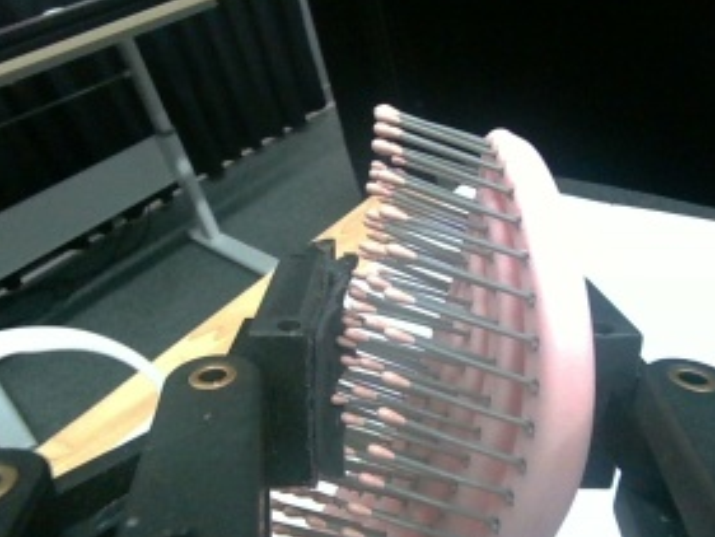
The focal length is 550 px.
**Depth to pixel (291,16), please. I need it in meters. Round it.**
2.32 meters, roughly.

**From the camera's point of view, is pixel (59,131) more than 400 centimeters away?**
no

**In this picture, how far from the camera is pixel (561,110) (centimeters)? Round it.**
The depth is 103 centimeters.

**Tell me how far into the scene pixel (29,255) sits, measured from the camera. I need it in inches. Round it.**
I'd say 58 inches.

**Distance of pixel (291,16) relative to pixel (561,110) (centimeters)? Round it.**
About 164 centimeters.

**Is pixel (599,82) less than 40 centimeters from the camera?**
no

